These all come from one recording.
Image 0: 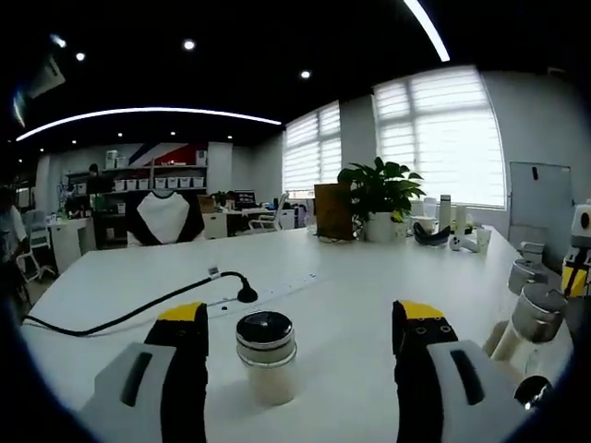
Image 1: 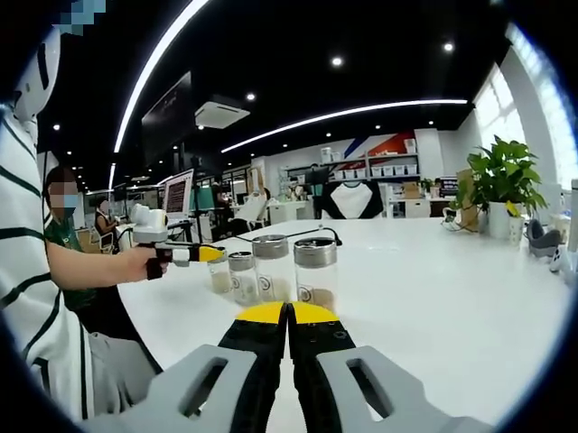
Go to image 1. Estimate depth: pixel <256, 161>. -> 5497 mm
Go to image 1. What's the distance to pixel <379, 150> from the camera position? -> 4555 mm
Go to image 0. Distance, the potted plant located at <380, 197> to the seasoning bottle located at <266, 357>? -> 758 mm
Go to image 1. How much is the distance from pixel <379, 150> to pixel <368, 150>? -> 318 mm
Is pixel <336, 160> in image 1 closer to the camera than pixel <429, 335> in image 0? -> No
